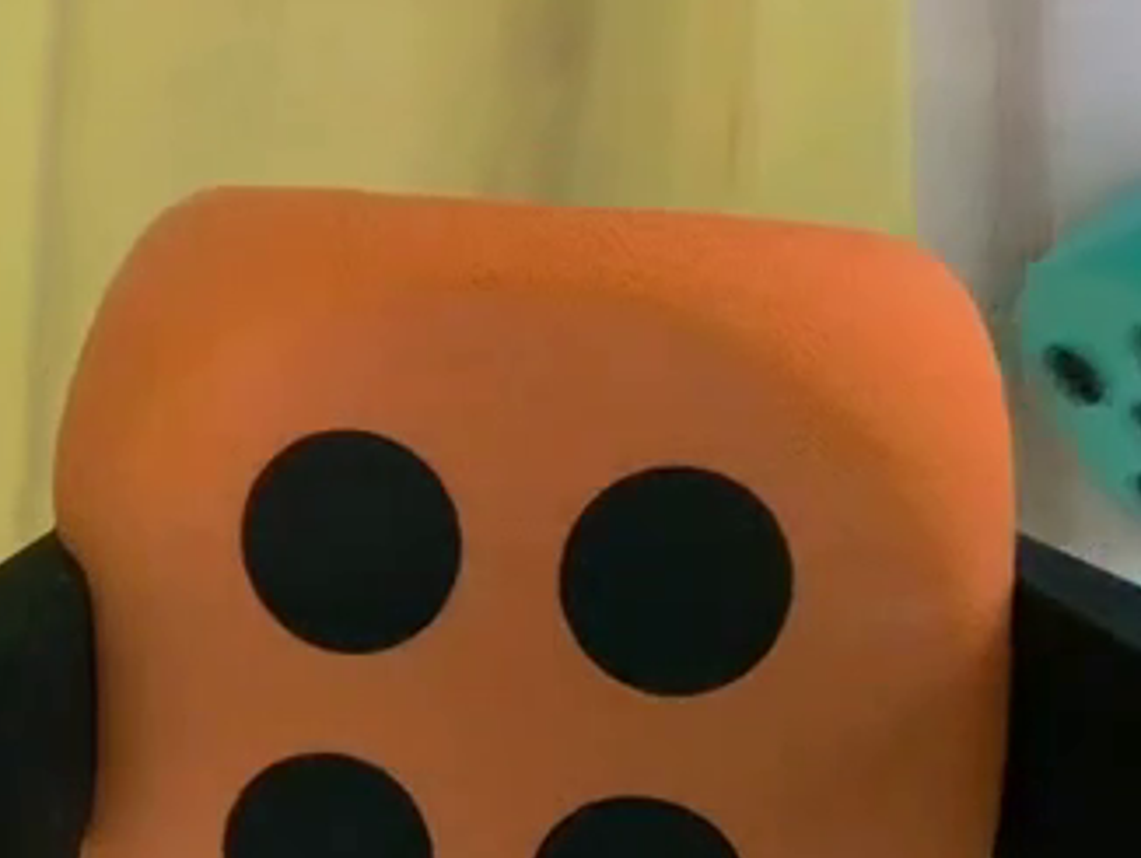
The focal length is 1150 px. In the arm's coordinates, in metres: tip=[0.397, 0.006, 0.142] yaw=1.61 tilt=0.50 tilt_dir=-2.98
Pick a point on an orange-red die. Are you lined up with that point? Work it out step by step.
Orange-red die: pixel (526, 705)
Spot straight below the gripper: (536, 583)
Error right in the image ≈ -0.001 m
Error up in the image ≈ -0.008 m
Image right, in the arm's axes = (cos(yaw), sin(yaw)) = (cos(1.61), sin(1.61)) = (-0.039, 0.999)
Image up, in the arm's axes = (-sin(yaw), cos(yaw)) = (-0.999, -0.039)
Move = error right × image right + error up × image up = -0.001 × (-0.039, 0.999) + (-0.008) × (-0.999, -0.039) = (0.008, -0.001) m
Goal = tip + move = (0.397, 0.006) + (0.008, -0.001) = (0.405, 0.005) m
Length of the move = √(0.008² + (-0.001)²) = 0.008 m
Lined up (within 0.02 m)? 0.008 < 0.02, so yes
